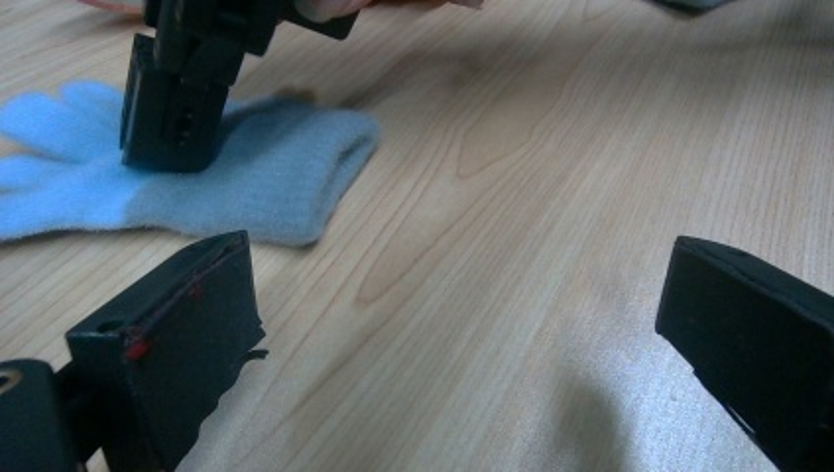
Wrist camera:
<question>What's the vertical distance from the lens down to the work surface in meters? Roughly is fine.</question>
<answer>It's 0.11 meters up.</answer>
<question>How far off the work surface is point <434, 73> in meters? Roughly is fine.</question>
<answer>It's 0.00 meters up.</answer>
